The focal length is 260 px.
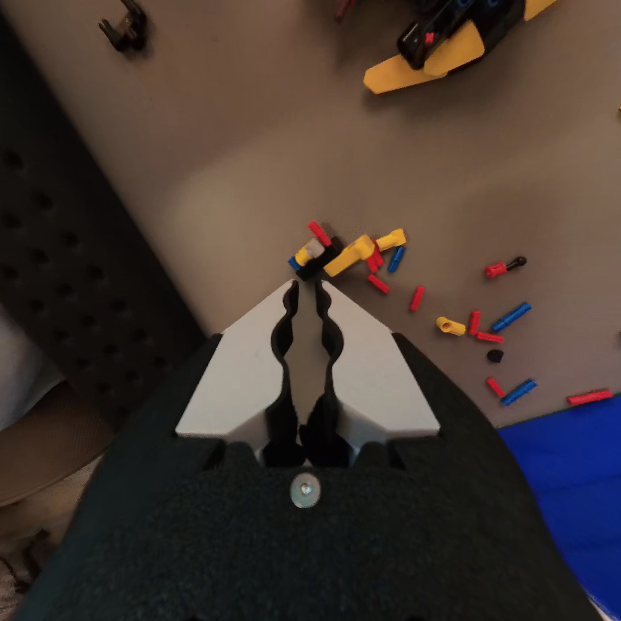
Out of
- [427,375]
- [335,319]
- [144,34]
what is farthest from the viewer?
[144,34]

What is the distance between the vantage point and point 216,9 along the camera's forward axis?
0.412 feet

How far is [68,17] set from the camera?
0.427 feet

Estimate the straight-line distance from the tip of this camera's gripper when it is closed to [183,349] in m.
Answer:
0.09

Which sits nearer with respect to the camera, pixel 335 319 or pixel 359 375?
pixel 359 375

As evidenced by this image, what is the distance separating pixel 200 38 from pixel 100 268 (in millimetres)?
132

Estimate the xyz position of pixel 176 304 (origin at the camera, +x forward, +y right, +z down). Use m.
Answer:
(0.169, -0.087, -0.004)

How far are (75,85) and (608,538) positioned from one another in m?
0.34

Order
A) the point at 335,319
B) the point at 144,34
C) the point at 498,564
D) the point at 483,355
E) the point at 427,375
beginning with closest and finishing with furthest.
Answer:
the point at 498,564, the point at 427,375, the point at 335,319, the point at 144,34, the point at 483,355

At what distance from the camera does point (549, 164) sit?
0.448ft

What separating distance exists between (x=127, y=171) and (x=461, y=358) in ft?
0.78

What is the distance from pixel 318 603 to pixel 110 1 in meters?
0.23

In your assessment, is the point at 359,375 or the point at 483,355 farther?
the point at 483,355

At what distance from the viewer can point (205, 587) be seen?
1.53 inches

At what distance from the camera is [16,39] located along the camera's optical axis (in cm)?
13.3

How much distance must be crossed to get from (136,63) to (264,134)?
0.240 ft

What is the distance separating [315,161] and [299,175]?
12 millimetres

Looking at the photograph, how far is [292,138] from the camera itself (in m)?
0.14

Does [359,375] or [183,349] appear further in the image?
[183,349]

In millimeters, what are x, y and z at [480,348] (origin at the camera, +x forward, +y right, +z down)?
(171, 111, 25)

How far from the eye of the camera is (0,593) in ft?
4.82

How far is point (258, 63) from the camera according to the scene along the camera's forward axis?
13.2 cm

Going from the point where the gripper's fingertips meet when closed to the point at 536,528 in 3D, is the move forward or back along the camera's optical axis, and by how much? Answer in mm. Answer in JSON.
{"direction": "back", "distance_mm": 104}

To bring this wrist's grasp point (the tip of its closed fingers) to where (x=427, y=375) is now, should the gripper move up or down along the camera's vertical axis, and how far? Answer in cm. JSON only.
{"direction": "down", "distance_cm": 3.5}

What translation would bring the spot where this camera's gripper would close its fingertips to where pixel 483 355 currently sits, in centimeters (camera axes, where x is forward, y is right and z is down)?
(2.0, 11.5, 4.5)

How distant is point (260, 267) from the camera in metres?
0.16

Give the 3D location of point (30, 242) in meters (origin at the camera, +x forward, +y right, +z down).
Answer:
(0.147, -0.158, -0.038)
